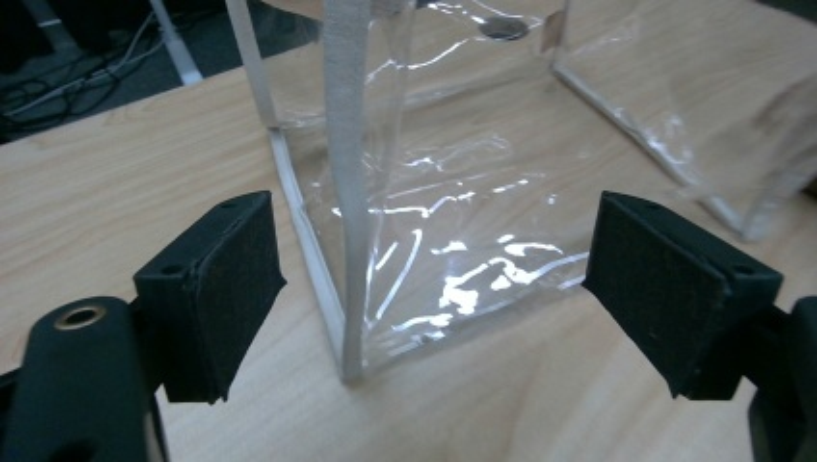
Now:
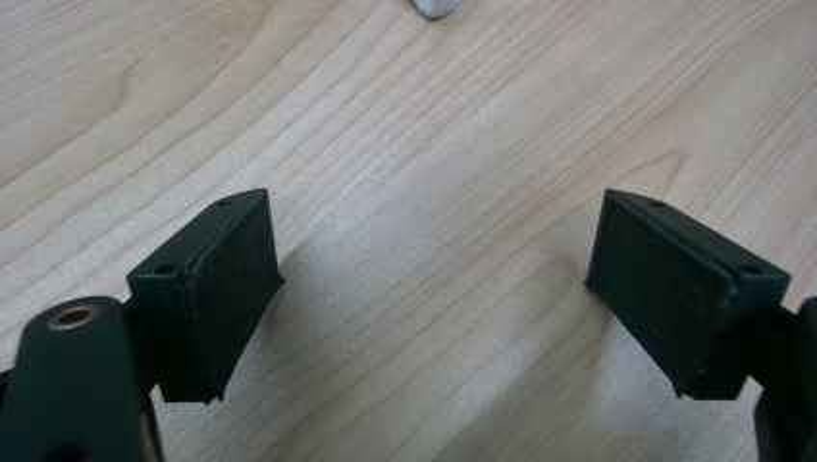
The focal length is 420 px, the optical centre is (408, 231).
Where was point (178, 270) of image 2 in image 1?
on the gripper
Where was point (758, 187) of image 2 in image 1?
out of view
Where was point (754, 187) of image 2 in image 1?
out of view
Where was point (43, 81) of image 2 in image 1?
out of view
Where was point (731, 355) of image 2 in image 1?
on the gripper
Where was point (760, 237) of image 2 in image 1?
out of view
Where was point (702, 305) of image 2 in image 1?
on the gripper
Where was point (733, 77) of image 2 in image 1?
out of view
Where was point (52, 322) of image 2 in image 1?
on the gripper
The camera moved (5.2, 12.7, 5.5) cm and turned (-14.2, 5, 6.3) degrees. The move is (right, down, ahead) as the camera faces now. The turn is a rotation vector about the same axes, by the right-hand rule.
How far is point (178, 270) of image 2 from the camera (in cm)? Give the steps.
Match in image 1: it moves with the camera, so can't triangulate
Depth by eye ~ 6.2 cm
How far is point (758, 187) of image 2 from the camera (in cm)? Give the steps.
Match in image 1: out of view, so can't triangulate
Depth by eye ~ 11.7 cm
